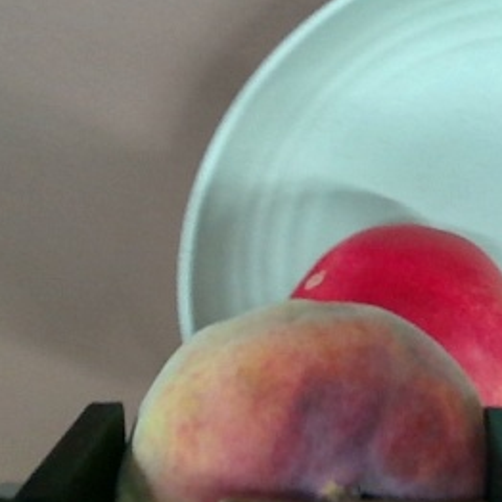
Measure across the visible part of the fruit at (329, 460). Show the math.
Physical span ≈ 6.5 cm
Opposite edges: (125, 460), (483, 460)
Apparent span = 483 - 125 = 358 px
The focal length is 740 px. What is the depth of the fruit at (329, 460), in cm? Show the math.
Depth = focal length × physical span / apparent span = 740 × 6.5 / 358 = 13.4 cm
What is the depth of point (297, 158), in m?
0.24
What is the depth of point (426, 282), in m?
0.20
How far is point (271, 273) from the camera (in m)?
0.25
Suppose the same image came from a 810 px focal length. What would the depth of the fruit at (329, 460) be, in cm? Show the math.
Depth = focal length × physical span / apparent span = 810 × 6.5 / 358 = 14.7 cm
